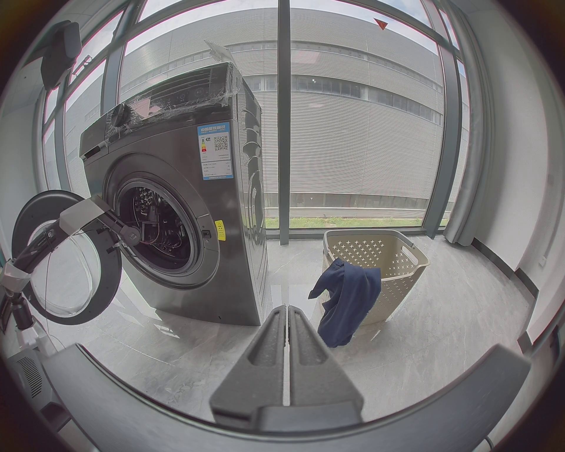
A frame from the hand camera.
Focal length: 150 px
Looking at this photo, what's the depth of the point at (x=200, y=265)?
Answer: 426 millimeters
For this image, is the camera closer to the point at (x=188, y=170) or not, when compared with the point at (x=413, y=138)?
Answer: yep
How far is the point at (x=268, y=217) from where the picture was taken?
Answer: 1162 millimeters
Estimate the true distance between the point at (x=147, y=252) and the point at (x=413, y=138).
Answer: 1839 millimeters
